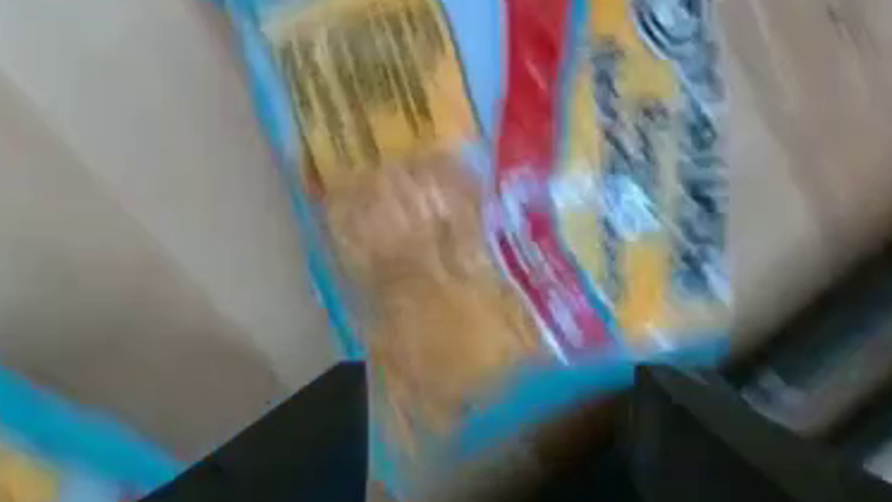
(1) Forward distance along the approach axis, fingertips to the packet at (489, 92)? Use inches. Number only.
Solution: 2.7
